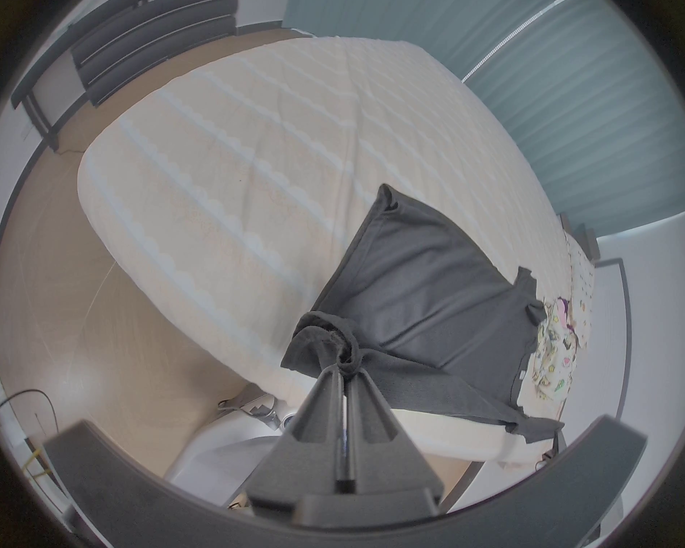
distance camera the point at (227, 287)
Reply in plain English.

Maybe 6.6 inches.

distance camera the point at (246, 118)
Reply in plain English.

Maybe 7.8 inches.

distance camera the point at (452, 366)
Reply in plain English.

Maybe 9.4 inches.

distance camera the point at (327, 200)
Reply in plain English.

Maybe 8.6 inches.

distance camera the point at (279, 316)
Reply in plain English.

Maybe 7.2 inches.

